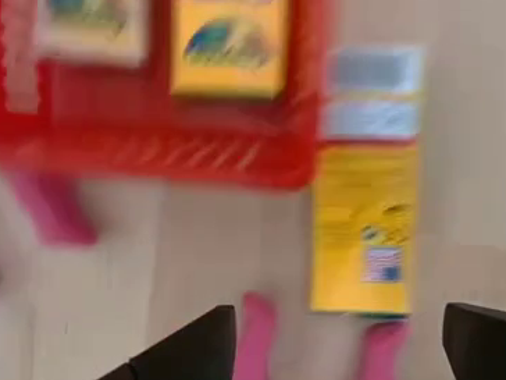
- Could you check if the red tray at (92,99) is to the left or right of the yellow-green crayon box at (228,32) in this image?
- left
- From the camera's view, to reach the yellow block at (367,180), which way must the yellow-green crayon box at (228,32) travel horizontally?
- right
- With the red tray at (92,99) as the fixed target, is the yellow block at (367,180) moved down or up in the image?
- up
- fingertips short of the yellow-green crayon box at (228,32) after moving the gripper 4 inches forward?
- no
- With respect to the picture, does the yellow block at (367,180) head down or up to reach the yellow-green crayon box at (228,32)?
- up
